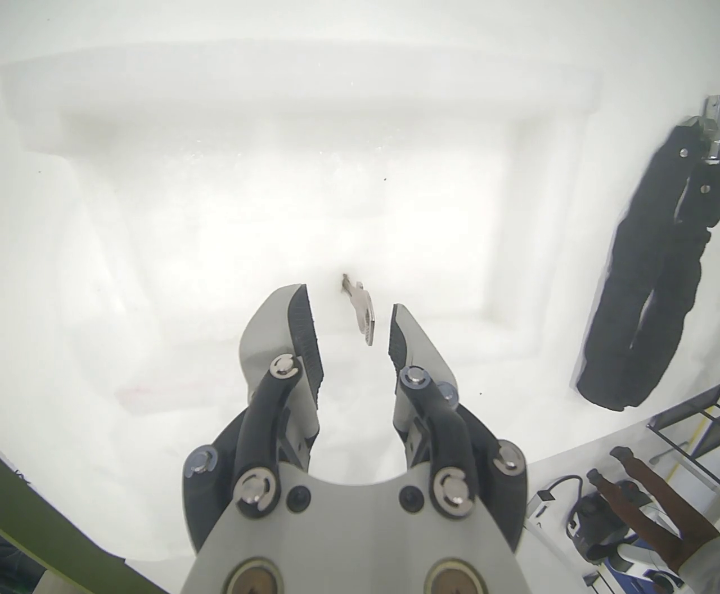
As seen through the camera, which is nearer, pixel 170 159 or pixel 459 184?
pixel 170 159

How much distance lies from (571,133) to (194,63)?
0.227 meters

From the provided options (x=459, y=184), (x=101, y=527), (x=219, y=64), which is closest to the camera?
(x=219, y=64)

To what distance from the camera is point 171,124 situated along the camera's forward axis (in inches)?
4.91

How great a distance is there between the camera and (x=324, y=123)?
0.135m

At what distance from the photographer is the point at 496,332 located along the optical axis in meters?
0.223

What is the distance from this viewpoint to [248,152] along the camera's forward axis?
13.4cm

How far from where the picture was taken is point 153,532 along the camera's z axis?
239mm

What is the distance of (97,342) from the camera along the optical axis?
15.5 cm

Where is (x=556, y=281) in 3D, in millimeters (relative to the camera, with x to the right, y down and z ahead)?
(165, -22, 214)

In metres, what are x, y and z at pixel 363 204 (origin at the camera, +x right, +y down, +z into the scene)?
(0.006, -0.057, 0.149)

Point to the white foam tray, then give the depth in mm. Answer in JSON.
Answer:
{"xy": [540, 224], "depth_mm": 191}

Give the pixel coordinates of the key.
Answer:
[360, 312]

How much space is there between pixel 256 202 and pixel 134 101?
73 mm

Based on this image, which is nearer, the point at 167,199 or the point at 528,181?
the point at 167,199

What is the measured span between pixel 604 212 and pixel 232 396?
31.7 centimetres

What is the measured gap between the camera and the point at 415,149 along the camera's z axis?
0.147 metres

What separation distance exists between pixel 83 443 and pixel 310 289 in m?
0.213

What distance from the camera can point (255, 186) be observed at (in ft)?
0.456
